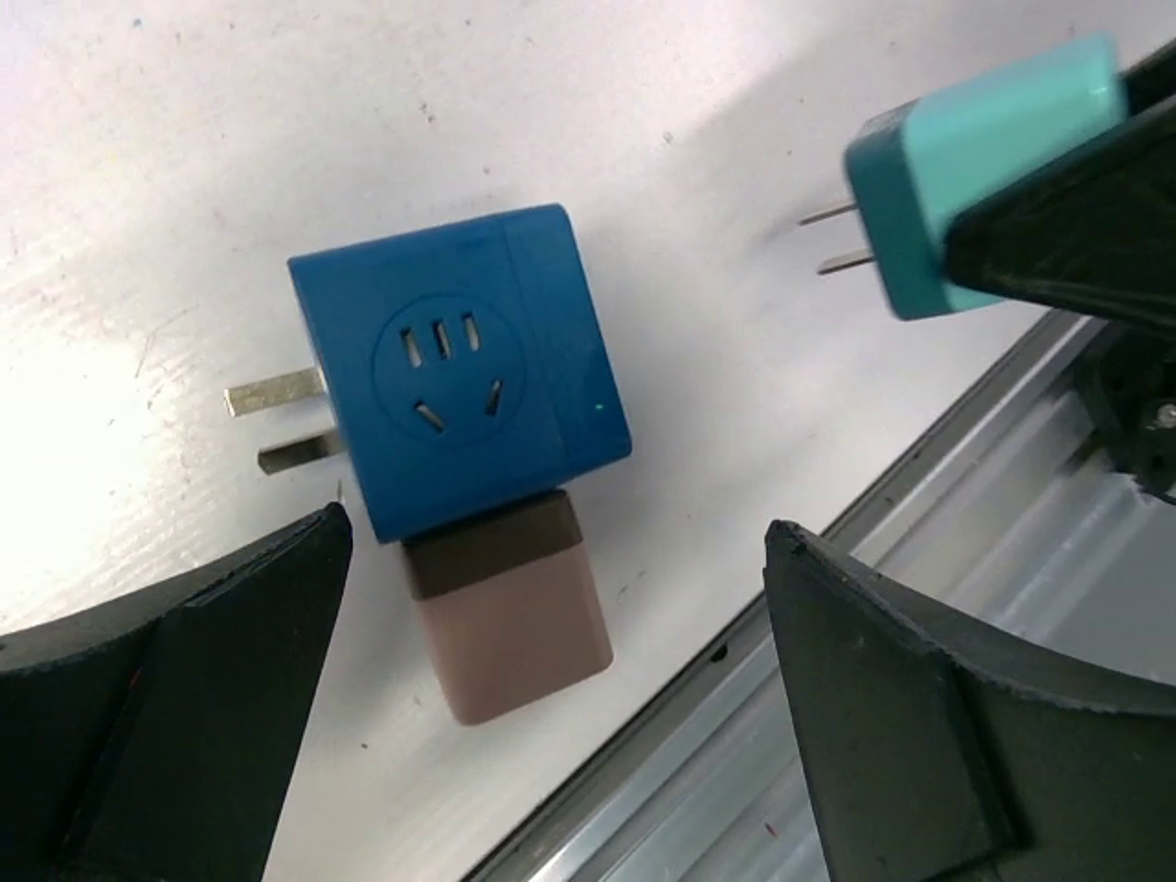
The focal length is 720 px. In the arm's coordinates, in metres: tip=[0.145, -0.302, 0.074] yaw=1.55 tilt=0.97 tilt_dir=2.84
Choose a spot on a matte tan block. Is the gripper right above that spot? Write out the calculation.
Matte tan block: pixel (509, 607)
Where the gripper would land: (536, 526)
Gap right in the picture: about -0.006 m
Gap up in the picture: about -0.018 m
Picture right, in the arm's axes = (cos(yaw), sin(yaw)) = (cos(1.55), sin(1.55)) = (0.021, 1.000)
Picture up, in the arm's axes = (-sin(yaw), cos(yaw)) = (-1.000, 0.021)
Move = gap right * picture right + gap up * picture up = -0.006 * (0.021, 1.000) + (-0.018) * (-1.000, 0.021) = (0.018, -0.006) m
Target = tip + move = (0.145, -0.302) + (0.018, -0.006) = (0.163, -0.308) m
Distance to move = sqrt(0.018^2 + (-0.006)^2) = 0.019 m
Lined up (within 0.02 m)? 0.019 < 0.02, so yes
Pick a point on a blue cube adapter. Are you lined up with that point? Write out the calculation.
Blue cube adapter: pixel (460, 368)
Where the gripper would land: (536, 526)
Gap right in the picture: about -0.020 m
Gap up in the picture: about 0.034 m
Picture right, in the arm's axes = (cos(yaw), sin(yaw)) = (cos(1.55), sin(1.55)) = (0.021, 1.000)
Picture up, in the arm's axes = (-sin(yaw), cos(yaw)) = (-1.000, 0.021)
Move = gap right * picture right + gap up * picture up = -0.020 * (0.021, 1.000) + 0.034 * (-1.000, 0.021) = (-0.034, -0.019) m
Target = tip + move = (0.145, -0.302) + (-0.034, -0.019) = (0.111, -0.321) m
Distance to move = sqrt((-0.034)^2 + (-0.019)^2) = 0.039 m
Lined up (within 0.02 m)? 0.039 >= 0.02, so no
